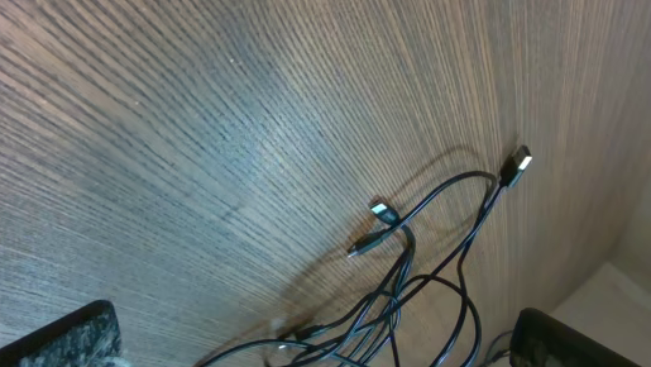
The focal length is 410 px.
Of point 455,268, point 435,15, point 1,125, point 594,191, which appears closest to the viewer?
point 1,125

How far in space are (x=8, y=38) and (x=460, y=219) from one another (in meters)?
0.284

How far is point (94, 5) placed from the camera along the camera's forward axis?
4.12 inches

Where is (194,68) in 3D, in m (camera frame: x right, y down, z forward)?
(-0.042, -0.036, 0.130)

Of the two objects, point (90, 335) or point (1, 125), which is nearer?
point (90, 335)

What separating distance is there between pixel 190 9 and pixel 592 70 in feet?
0.895

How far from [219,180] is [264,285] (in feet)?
0.276

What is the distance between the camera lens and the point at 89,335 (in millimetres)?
83

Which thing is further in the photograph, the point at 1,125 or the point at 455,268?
the point at 455,268

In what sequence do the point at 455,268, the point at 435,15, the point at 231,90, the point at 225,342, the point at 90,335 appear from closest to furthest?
the point at 90,335
the point at 231,90
the point at 435,15
the point at 225,342
the point at 455,268

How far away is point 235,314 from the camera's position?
226 millimetres

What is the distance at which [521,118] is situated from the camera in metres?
0.265

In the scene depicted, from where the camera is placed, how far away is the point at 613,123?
1.186 ft

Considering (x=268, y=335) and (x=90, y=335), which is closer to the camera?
(x=90, y=335)

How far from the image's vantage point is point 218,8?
0.400 ft

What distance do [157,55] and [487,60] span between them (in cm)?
16.1

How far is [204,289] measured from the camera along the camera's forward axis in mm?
199

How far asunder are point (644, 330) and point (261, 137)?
3.073 ft

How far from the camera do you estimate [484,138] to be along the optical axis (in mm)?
256

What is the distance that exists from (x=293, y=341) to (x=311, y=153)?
6.20 inches

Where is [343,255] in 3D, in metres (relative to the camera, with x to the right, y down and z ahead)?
(0.011, 0.043, 0.249)

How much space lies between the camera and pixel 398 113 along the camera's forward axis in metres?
0.197

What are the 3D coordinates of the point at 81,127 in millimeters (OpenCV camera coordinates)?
(-73, -17, 122)
